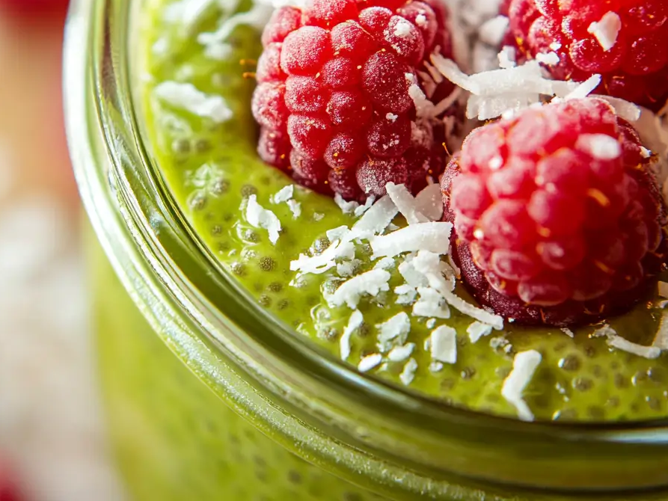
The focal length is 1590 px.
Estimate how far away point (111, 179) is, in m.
0.159
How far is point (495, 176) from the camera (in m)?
0.137
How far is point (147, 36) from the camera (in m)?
0.167
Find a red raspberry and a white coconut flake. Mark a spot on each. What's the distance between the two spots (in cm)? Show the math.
Red raspberry: at (556, 214), depth ≈ 13.5 cm
White coconut flake: at (414, 240), depth ≈ 14.5 cm
Gap across the image ≈ 1.1 cm
Depth gap = 14.5 − 13.5 = 1.0 cm
Total distance = √(gap across the image² + depth gap²) = √(1.1² + 1.0²) = 1.5 cm
